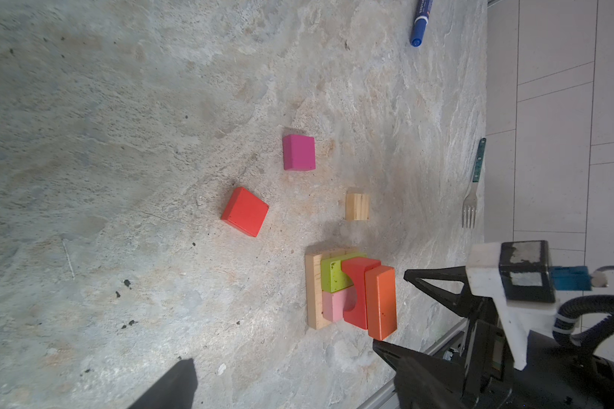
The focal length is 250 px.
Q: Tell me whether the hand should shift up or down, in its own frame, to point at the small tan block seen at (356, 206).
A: down
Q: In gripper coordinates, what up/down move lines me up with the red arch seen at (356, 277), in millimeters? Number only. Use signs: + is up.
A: -63
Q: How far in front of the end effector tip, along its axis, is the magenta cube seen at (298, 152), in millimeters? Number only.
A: 185
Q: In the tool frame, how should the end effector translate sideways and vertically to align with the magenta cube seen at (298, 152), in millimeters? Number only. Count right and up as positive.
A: (6, 41)
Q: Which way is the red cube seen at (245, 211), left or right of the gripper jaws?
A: left
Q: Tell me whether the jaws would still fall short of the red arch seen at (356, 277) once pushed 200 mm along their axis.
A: No.
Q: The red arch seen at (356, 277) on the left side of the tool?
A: No.
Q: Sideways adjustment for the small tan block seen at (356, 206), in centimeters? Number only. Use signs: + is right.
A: 7.6
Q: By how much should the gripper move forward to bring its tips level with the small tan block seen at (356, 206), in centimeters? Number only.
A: 21.8
